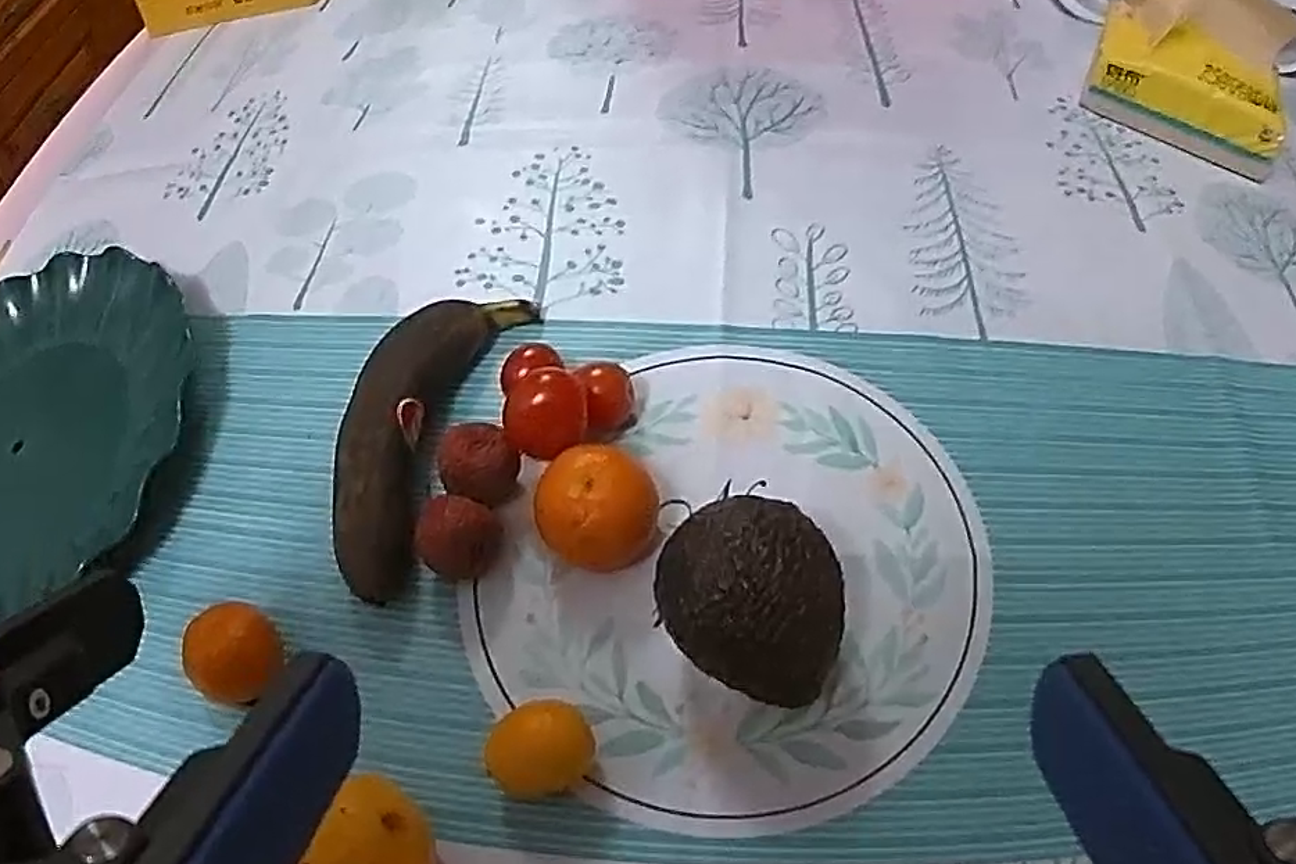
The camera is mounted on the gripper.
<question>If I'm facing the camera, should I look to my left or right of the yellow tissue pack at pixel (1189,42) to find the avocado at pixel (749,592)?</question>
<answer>right</answer>
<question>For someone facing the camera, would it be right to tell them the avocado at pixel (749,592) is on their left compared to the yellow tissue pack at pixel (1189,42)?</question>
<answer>no</answer>
